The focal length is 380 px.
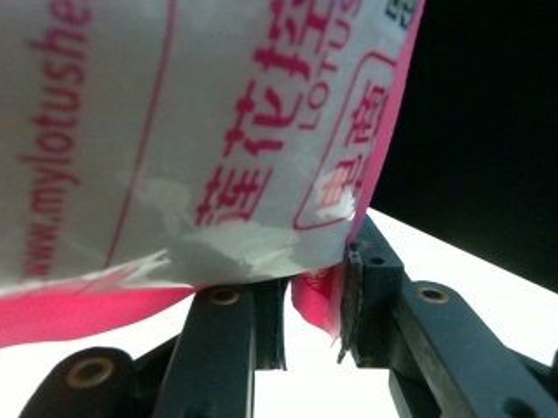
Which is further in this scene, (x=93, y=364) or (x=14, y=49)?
(x=93, y=364)

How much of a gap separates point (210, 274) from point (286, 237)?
0.61 inches

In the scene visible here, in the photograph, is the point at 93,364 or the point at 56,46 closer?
the point at 56,46

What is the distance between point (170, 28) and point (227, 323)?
46 mm

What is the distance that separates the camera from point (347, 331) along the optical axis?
8.2 centimetres

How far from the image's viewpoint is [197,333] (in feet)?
0.20

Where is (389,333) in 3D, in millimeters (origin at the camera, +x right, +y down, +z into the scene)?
(23, 26, 79)

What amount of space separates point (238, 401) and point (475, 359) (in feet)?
0.12

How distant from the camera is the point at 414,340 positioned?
6.6 centimetres

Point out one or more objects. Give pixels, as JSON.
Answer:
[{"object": "packet", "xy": [166, 131]}]

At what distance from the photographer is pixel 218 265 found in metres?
0.07

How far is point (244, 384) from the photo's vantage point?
52 mm

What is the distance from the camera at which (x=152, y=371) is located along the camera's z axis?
0.06 meters

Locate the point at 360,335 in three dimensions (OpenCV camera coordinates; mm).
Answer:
(17, 27, 80)

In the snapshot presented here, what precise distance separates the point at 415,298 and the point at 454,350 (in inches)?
0.56

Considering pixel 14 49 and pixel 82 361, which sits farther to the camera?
pixel 82 361

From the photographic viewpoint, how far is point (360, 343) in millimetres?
81

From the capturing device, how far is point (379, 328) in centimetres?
8.0
